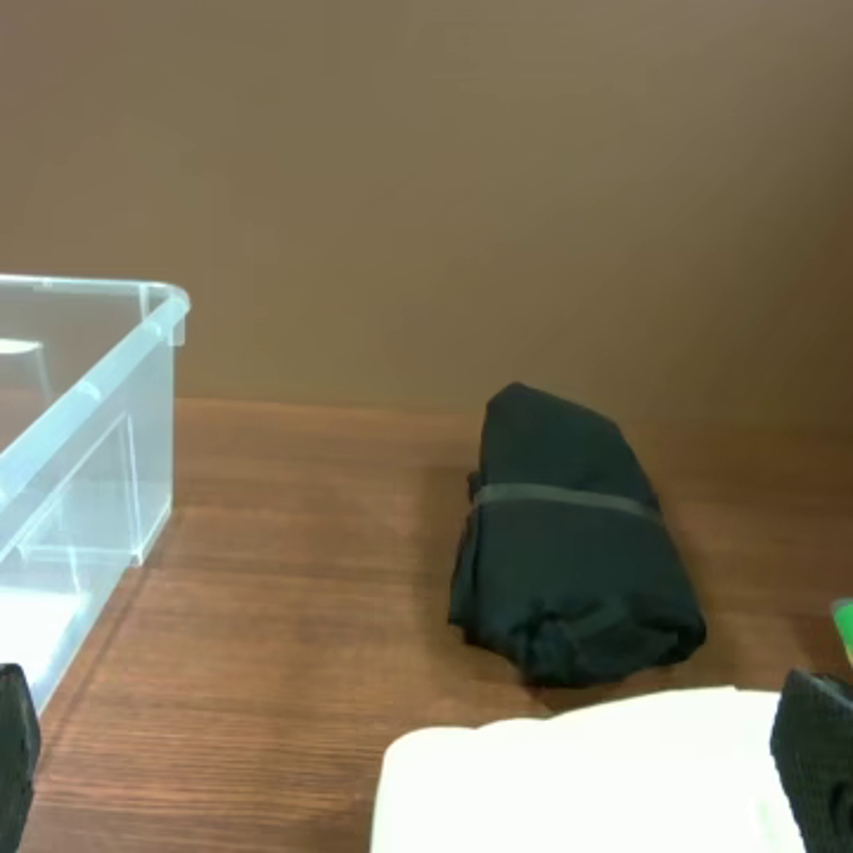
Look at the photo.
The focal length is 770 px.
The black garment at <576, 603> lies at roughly 13.6 inches from the camera.
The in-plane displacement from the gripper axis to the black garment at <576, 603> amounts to 2.6 inches to the right and 5.7 inches down.
